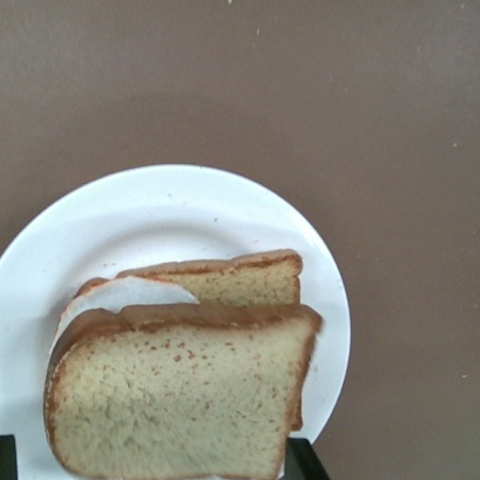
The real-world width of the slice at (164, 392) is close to 0.088 m.
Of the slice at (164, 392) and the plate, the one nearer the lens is the slice.
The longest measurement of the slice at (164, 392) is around 0.124 m.
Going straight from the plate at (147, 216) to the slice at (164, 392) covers 0.096 m.
